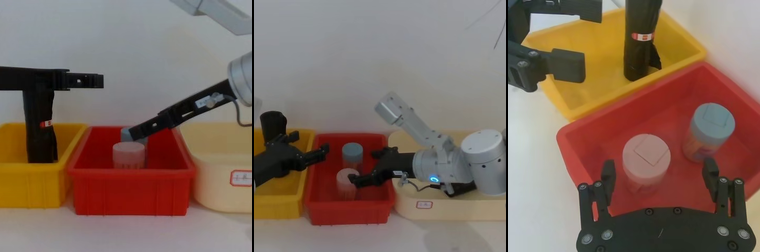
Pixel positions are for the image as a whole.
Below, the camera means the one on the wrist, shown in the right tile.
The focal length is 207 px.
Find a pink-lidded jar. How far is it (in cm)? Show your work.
Location: (645, 163)
Edge pixels: (623, 163), (669, 163)
Apparent size = 669 − 623 = 46 px
Physical size ≈ 4.6 cm
Depth = focal length × physical size ÷ apparent size = 207 × 4.6 ÷ 46 = 20.7 cm
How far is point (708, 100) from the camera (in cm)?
32.9
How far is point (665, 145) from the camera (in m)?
0.216
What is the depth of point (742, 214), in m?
0.121
